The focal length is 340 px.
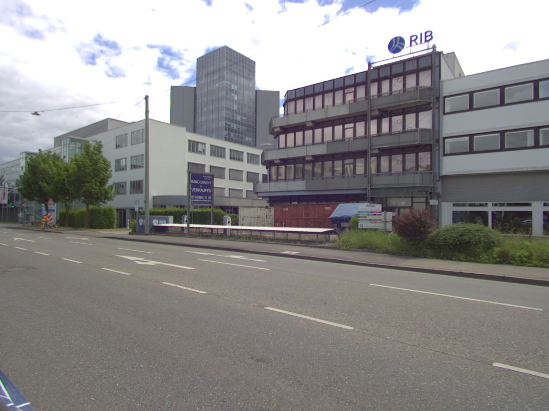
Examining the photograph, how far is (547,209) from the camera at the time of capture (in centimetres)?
2650

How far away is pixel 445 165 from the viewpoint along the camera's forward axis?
29.8 metres

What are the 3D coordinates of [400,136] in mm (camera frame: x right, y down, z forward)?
(11161, -5964, 30677)

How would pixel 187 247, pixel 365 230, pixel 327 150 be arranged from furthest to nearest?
1. pixel 327 150
2. pixel 187 247
3. pixel 365 230

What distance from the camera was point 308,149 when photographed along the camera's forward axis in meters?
36.2

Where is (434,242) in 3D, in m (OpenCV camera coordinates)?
(5.78, 1.29, 12.48)

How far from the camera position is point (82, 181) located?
3358 centimetres

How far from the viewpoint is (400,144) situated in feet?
104

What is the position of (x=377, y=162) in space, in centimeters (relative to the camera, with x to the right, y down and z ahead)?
(995, -401, 3315)

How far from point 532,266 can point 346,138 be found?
83.4 ft

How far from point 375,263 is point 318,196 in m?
27.3

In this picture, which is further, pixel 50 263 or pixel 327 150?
pixel 327 150

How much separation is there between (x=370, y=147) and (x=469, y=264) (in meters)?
23.2

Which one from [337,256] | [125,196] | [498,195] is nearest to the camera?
[337,256]

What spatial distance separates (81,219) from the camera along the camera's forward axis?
40.1m

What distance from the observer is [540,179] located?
26.6 meters

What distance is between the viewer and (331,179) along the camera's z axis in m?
34.5

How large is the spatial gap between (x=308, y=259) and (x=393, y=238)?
4159 mm

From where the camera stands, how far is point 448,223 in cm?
1296

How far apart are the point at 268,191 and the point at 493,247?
2935cm

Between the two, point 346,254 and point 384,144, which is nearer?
point 346,254

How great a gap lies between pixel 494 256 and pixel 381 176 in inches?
834

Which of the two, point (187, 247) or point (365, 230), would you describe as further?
point (187, 247)
